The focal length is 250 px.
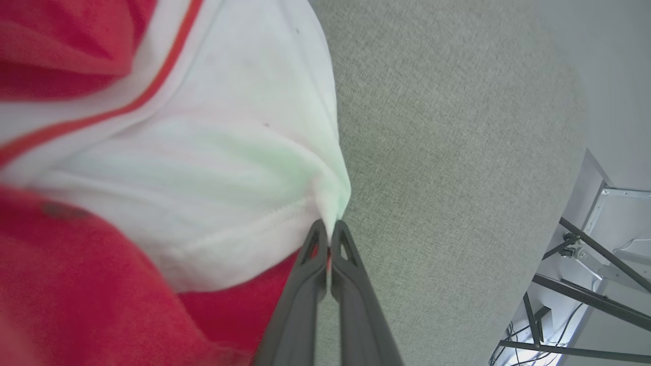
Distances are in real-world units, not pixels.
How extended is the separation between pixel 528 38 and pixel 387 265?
0.216 metres

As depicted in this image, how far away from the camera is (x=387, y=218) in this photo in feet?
0.543

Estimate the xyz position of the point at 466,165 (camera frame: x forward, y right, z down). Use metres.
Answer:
(0.185, 0.105, -0.012)

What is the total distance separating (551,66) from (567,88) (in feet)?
0.097

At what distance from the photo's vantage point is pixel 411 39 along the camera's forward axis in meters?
0.158

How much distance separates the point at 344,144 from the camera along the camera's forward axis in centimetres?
14.7

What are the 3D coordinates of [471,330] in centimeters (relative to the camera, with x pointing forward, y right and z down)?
(20.7, 12.4, 12.5)

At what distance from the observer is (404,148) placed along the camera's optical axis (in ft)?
0.537

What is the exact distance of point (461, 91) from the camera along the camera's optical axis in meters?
0.177

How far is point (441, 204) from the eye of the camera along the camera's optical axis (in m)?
0.181

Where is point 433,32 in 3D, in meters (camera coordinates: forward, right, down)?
(0.164, 0.072, -0.099)

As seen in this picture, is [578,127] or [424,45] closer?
[424,45]

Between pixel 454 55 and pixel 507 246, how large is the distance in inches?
6.38

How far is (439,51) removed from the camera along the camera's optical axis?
0.167 m

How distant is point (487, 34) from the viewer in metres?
0.182

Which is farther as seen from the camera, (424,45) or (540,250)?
(540,250)

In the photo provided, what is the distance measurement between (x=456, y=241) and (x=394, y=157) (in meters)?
0.088

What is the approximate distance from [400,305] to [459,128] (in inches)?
5.27

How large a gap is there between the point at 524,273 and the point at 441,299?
0.307 ft

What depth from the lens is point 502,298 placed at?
215 mm
